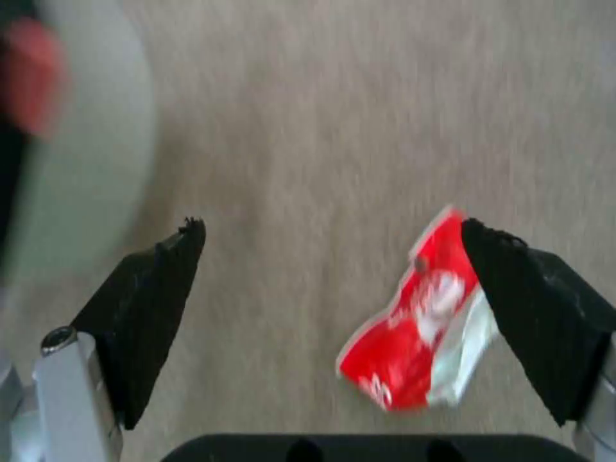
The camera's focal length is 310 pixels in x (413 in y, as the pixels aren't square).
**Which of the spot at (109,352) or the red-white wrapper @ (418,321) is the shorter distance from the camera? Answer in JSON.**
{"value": "spot at (109,352)"}

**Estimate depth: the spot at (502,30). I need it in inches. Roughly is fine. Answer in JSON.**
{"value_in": 16}

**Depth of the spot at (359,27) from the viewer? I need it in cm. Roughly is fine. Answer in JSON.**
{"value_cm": 43}

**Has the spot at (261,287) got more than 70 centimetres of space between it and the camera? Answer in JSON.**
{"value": false}

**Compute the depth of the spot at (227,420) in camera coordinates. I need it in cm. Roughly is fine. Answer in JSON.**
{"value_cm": 28}

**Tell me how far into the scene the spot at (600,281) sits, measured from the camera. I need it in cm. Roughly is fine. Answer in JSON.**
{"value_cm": 28}

